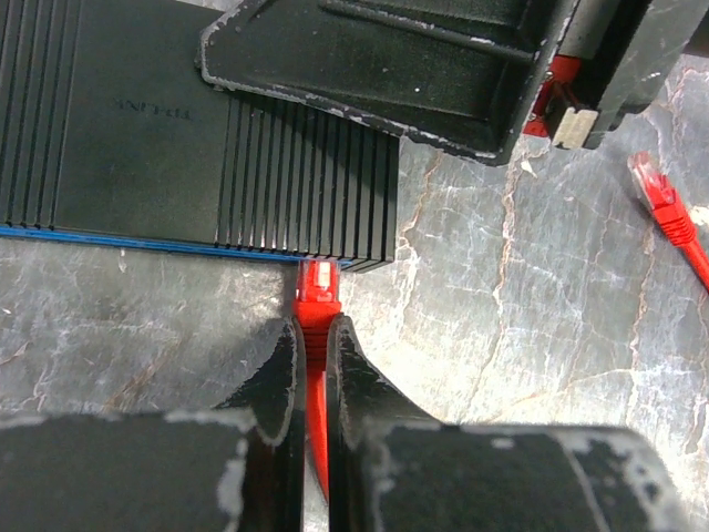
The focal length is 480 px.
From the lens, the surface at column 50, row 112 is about 118 millimetres away.
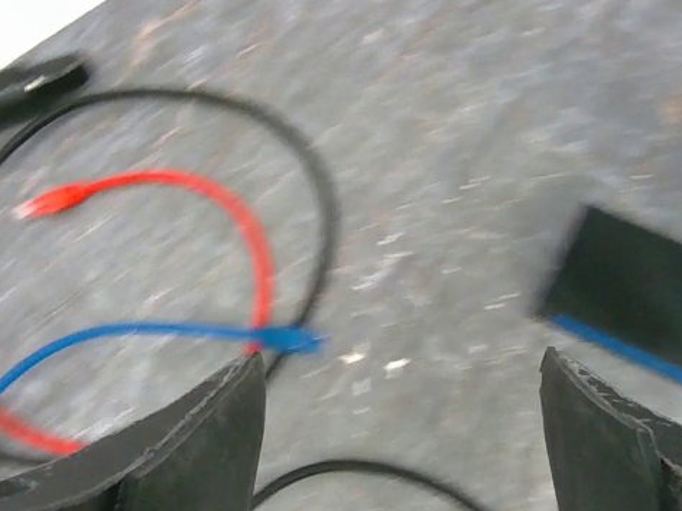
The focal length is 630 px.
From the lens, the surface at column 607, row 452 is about 93 millimetres away.
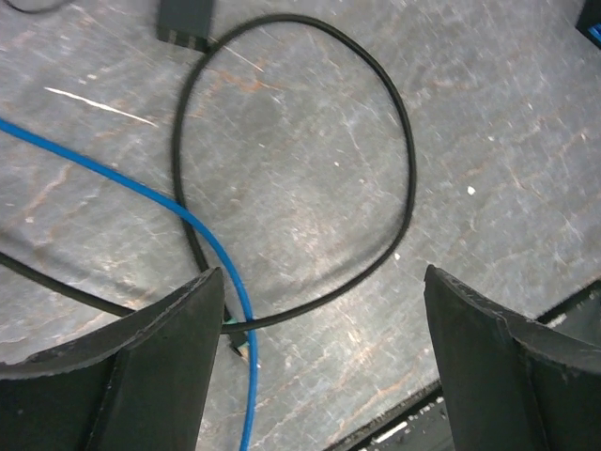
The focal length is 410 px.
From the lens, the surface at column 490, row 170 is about 378 millimetres away.
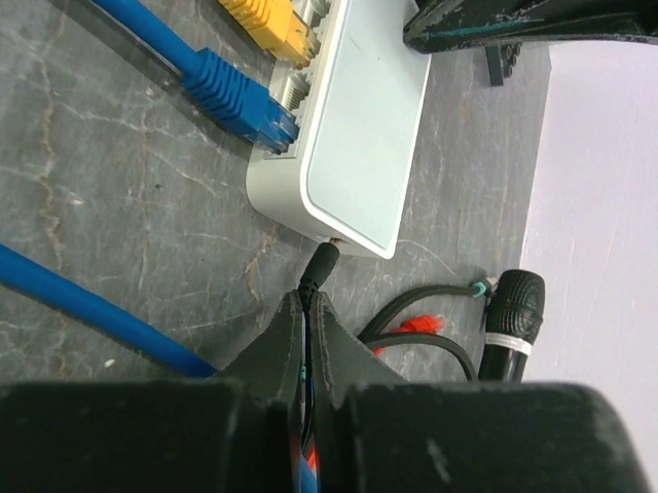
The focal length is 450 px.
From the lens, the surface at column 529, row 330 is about 356 millimetres away.
